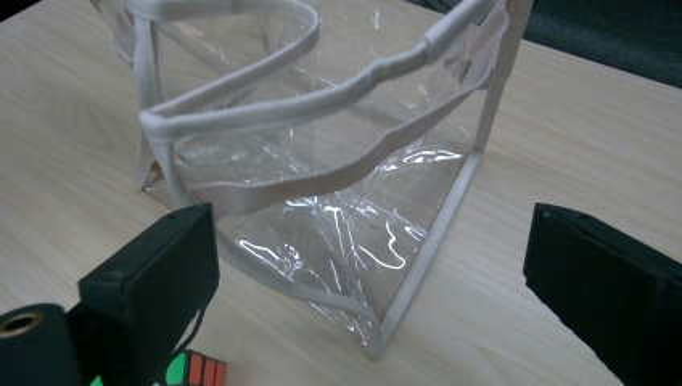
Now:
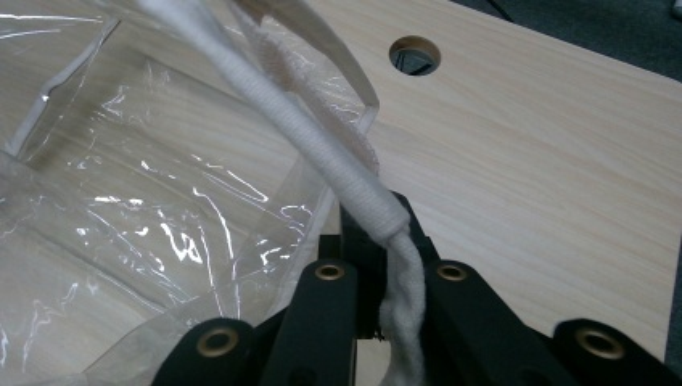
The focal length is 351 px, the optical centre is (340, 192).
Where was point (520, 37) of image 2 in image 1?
[569, 63]
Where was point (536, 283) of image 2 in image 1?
hidden
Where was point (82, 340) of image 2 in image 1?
hidden
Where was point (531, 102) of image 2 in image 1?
[582, 114]
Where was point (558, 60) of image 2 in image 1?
[607, 82]
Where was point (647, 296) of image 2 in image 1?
out of view
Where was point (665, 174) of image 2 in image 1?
out of view
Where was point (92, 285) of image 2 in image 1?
hidden
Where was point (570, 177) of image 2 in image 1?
[624, 178]
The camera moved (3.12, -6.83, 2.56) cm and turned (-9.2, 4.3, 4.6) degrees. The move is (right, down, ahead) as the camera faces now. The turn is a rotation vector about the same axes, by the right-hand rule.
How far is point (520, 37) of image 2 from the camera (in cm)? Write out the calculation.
Same point in image 1: (569, 63)
Lens distortion: small
Without the rotation = (569, 63) rotated by (9.2, -4.3, -4.6) degrees = (536, -16)
Disparity in y = -16 - 37 = -53 px
Pixels from centre = -16 - 192 = -208 px
Depth = (focal length * move down - pixels from centre * move ahead) / disparity = (351 * (-6.83) - (-208) * 2.56) / (-53) = (-2397.33 - (-532.48)) / (-53) = -1864.85 / (-53) = 35.2 cm
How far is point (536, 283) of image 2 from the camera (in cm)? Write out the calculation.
Same point in image 1: hidden, so can't triangulate
Estimated depth ~ 25.5 cm
